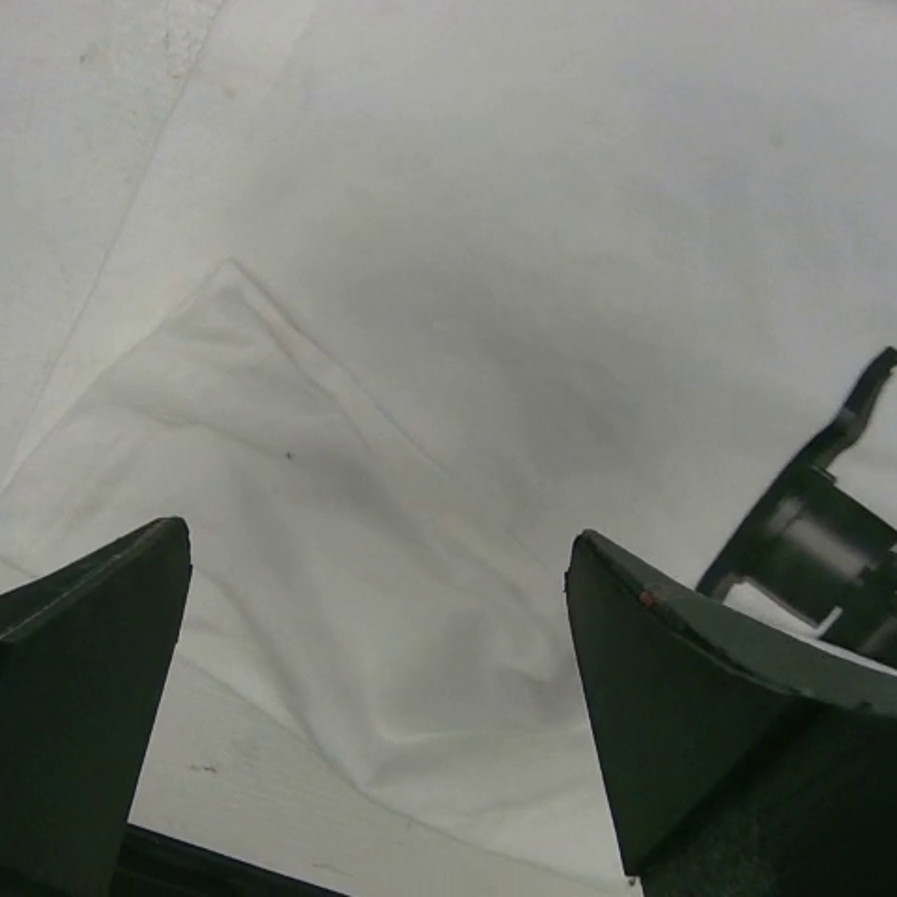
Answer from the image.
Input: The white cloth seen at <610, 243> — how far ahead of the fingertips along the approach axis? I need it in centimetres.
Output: I'd say 9.0 centimetres.
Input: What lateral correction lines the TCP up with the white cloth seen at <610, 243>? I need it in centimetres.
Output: It comes to 6.1 centimetres to the right.
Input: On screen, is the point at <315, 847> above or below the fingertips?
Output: The point at <315, 847> appears below the fingertips in the frame.
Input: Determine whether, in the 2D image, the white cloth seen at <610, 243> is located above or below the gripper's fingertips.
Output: In the 2D image, the white cloth seen at <610, 243> is above the gripper's fingertips.
